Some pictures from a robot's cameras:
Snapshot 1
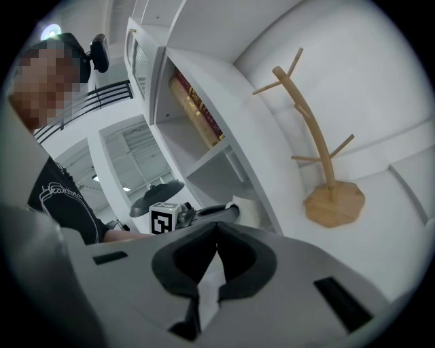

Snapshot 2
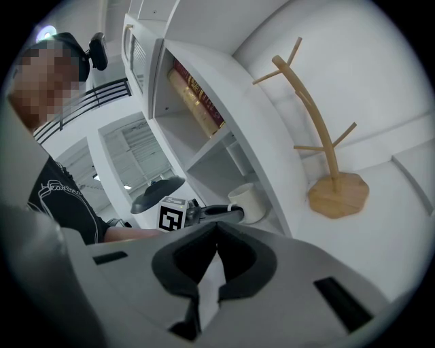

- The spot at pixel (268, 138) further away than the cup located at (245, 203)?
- no
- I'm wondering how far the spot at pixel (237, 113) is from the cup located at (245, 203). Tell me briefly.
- About 20.5 centimeters, straight-line.
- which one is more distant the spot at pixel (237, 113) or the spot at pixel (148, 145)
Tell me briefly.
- I'd go with the spot at pixel (148, 145).
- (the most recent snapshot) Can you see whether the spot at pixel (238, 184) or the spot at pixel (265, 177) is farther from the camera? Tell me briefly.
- The spot at pixel (238, 184) is further.
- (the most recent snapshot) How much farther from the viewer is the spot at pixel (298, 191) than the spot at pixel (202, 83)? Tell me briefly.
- Around 7.8 centimeters, I think.
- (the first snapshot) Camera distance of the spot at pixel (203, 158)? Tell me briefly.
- Maybe 22.4 centimeters.
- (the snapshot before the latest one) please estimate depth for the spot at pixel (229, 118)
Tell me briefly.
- I'd say 14.3 centimeters.
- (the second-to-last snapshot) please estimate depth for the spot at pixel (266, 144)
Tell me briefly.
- Estimated at 18.7 centimeters.
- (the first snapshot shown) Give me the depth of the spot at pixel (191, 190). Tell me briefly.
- 37.2 centimeters from the camera.
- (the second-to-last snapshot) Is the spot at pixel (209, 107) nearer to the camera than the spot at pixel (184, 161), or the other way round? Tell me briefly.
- The spot at pixel (209, 107), it seems.
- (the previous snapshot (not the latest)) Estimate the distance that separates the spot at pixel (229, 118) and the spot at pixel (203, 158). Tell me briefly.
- It's about 10.7 centimeters.
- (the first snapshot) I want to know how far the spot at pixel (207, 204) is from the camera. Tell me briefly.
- Approximately 38.3 centimeters.
